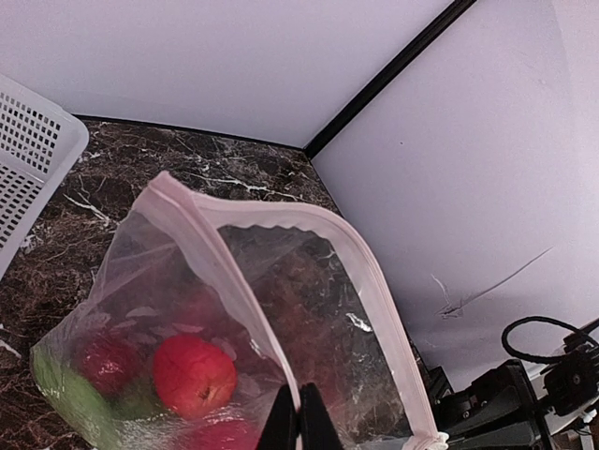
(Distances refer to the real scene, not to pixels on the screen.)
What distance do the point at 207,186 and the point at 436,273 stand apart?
0.574 metres

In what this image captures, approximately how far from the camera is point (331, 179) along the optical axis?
94.2cm

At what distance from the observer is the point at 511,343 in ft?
1.972

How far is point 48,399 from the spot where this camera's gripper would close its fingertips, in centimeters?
30.8

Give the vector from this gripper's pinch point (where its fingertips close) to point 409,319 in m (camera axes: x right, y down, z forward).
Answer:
(0.309, 0.190, 0.694)

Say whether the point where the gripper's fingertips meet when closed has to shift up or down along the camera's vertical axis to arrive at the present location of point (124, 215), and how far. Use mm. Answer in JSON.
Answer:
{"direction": "up", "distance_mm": 70}

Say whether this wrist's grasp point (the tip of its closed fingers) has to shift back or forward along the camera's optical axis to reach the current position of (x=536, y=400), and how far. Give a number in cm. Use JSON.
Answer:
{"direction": "forward", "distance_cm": 8.4}

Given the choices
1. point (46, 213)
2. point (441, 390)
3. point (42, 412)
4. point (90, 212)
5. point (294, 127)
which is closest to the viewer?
point (42, 412)

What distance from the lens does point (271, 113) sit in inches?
29.69

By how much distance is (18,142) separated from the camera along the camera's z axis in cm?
31.4

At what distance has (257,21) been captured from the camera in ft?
1.662

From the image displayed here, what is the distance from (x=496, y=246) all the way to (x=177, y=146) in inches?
28.50

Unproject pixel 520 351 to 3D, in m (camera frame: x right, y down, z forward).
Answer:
(0.542, 0.294, 0.585)

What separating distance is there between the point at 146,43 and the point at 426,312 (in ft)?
2.790

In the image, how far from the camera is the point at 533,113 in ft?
1.826

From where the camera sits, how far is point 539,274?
1.862 feet

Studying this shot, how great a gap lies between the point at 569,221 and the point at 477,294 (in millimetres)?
281

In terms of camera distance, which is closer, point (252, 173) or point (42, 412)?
point (42, 412)

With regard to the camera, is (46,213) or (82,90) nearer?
(46,213)

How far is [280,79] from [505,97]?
21.02 inches

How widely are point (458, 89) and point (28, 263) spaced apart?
90.8 cm

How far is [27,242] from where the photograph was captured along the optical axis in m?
0.304

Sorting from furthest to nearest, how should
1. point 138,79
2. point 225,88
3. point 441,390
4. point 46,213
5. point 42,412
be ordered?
point 441,390 > point 225,88 > point 138,79 > point 46,213 > point 42,412

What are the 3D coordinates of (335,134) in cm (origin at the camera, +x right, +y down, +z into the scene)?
(13.0, -27.1, 91.9)

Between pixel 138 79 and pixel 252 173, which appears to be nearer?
pixel 138 79

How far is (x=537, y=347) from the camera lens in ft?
1.828

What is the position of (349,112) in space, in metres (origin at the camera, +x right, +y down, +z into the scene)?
(0.165, -0.322, 0.867)
